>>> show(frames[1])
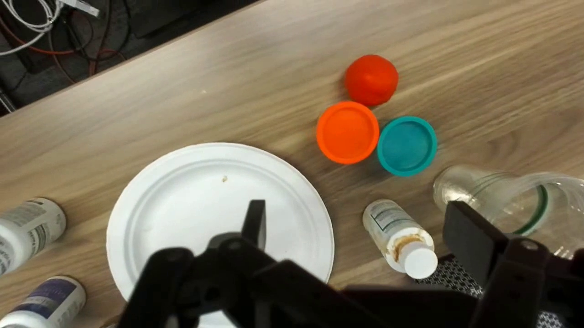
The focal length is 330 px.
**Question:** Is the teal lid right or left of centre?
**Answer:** right

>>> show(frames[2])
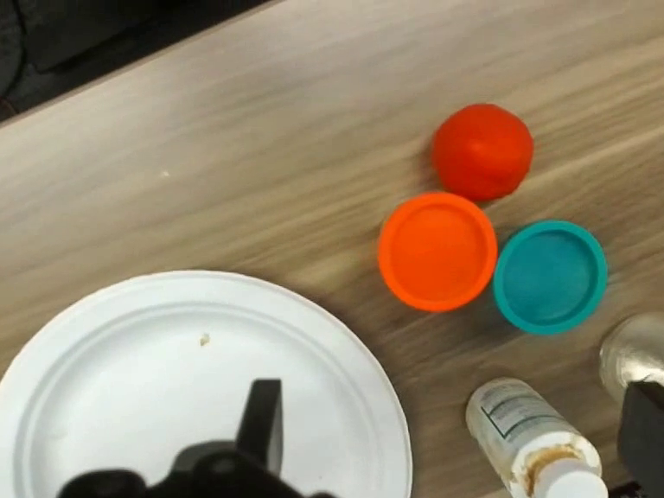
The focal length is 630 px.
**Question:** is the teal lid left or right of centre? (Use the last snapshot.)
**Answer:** right

